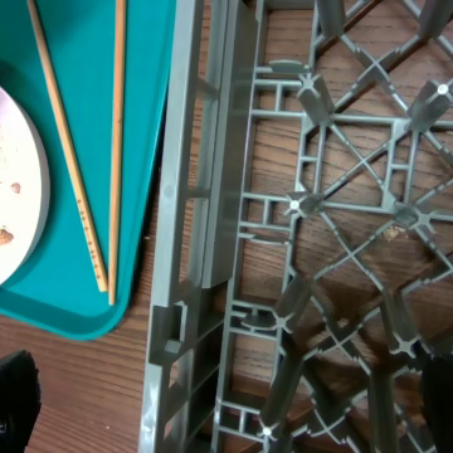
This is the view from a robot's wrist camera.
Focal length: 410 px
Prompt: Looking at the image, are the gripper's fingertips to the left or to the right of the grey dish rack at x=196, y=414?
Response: right

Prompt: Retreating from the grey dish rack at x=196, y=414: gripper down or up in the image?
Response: up

